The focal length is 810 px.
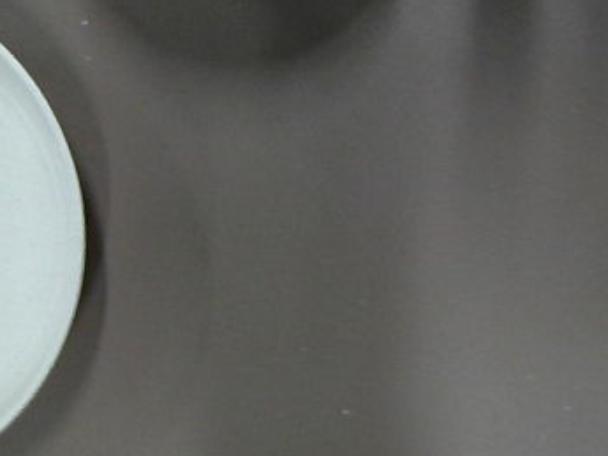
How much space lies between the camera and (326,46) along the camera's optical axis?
323mm

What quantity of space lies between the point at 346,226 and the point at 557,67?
104 mm

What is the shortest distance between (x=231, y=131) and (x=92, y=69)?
0.063 metres

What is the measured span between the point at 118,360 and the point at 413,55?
0.171 m

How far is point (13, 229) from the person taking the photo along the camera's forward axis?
0.349 metres

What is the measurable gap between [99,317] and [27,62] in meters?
0.108

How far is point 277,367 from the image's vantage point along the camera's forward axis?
33.1 cm

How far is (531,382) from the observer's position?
1.023 feet

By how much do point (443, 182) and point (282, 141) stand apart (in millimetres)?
66

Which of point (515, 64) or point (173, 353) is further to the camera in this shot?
point (173, 353)

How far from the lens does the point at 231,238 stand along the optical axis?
1.093ft

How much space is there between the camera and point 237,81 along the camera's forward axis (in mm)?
331

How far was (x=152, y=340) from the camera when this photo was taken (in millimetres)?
341

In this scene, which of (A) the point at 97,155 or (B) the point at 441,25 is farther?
(A) the point at 97,155

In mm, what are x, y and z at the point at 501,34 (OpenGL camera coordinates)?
(77, 76, -310)

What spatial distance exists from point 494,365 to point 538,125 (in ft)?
0.314

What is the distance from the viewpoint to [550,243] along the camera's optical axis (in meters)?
0.309

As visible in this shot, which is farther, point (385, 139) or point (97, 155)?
point (97, 155)

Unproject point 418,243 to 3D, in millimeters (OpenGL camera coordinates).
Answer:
(45, -6, -319)

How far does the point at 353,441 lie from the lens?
0.326 m

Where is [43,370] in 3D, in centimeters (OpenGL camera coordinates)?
(-9.9, -5.5, -32.9)
